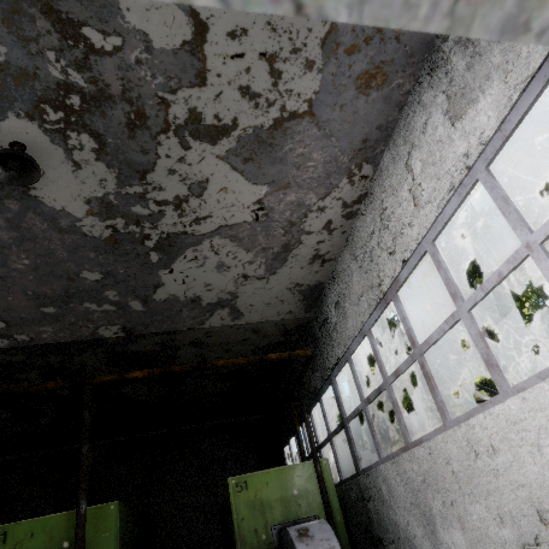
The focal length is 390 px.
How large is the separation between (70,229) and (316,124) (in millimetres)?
4354

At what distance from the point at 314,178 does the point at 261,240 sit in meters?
1.70

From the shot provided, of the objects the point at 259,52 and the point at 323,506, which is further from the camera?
the point at 323,506

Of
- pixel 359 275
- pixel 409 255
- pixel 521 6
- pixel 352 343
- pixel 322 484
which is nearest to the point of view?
pixel 521 6

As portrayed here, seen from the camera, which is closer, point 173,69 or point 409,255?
point 173,69

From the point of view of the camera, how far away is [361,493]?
8.24 metres

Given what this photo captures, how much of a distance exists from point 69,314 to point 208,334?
3.39 metres

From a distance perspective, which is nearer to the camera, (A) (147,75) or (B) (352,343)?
(A) (147,75)

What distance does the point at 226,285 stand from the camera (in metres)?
8.86

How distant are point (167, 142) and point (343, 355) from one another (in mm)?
5864

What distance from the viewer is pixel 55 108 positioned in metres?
5.10

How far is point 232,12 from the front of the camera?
4.61 meters

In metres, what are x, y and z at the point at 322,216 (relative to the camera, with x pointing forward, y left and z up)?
(7.58, -0.95, 1.11)

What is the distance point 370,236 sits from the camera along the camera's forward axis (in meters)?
7.25

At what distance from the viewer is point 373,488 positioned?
25.1 feet

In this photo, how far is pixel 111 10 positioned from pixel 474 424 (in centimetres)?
639

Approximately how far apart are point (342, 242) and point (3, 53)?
610cm

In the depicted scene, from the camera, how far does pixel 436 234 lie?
213 inches

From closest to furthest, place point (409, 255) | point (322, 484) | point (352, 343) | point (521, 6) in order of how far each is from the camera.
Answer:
point (521, 6) < point (409, 255) < point (322, 484) < point (352, 343)

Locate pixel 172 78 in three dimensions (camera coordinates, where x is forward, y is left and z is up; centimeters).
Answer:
(506, 124, 240)

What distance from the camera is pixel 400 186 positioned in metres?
6.18

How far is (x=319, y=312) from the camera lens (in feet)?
33.6

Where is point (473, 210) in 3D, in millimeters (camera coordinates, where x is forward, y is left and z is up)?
(12595, -6599, 2082)
